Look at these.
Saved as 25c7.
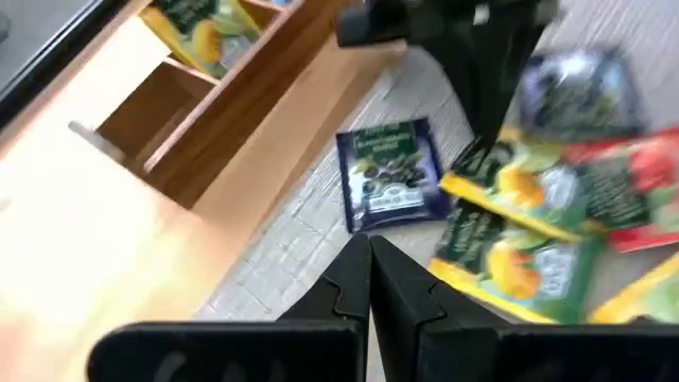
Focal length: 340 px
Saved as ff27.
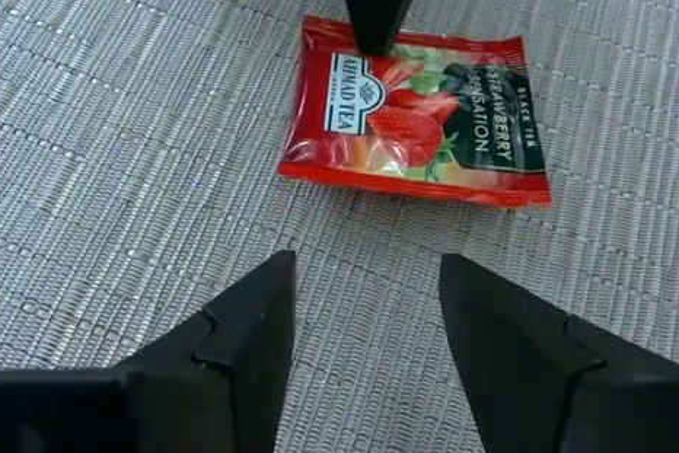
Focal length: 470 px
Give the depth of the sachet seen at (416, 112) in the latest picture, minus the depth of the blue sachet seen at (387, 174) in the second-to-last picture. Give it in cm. -9.1
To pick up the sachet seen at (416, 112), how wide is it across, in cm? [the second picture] 7.6
